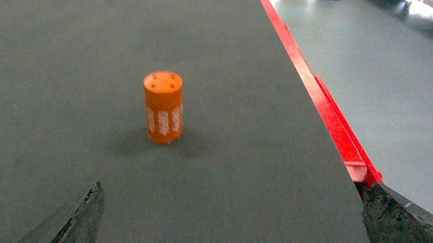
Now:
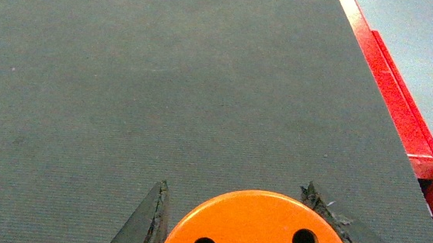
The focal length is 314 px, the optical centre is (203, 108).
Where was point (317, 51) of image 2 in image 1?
[272, 91]
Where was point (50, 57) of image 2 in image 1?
[47, 97]
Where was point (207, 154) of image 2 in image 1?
[182, 166]
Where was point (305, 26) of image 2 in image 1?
[262, 73]
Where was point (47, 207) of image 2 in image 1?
[44, 208]
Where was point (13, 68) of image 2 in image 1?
[15, 106]
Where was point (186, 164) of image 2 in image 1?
[164, 173]
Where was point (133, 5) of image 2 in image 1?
[119, 60]
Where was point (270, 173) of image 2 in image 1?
[234, 178]
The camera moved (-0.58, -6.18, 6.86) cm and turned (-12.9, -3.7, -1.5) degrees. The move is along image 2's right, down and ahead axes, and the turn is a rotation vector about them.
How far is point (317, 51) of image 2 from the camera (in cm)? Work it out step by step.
Match in image 1: (272, 91)
Lens distortion: small
Corrected for the turn = (272, 91) rotated by (12.9, 3.7, 1.5) degrees = (298, 19)
Shift in y = 19 - 51 = -32 px
Pixels from centre = 19 - 108 = -89 px
Depth = (focal length * move down - pixels from centre * move ahead) / shift = (314 * (-6.18) - (-89) * 6.86) / (-32) = (-1940.52 - (-610.54)) / (-32) = -1329.98 / (-32) = 41.6 cm
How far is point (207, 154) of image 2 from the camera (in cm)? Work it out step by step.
Match in image 1: (182, 166)
Lens distortion: small
Corrected for the turn = (182, 166) rotated by (12.9, 3.7, 1.5) degrees = (202, 94)
Shift in y = 94 - 154 = -60 px
Pixels from centre = 94 - 108 = -14 px
Depth = (focal length * move down - pixels from centre * move ahead) / shift = (314 * (-6.18) - (-14) * 6.86) / (-60) = (-1940.52 - (-96.04)) / (-60) = -1844.48 / (-60) = 30.7 cm
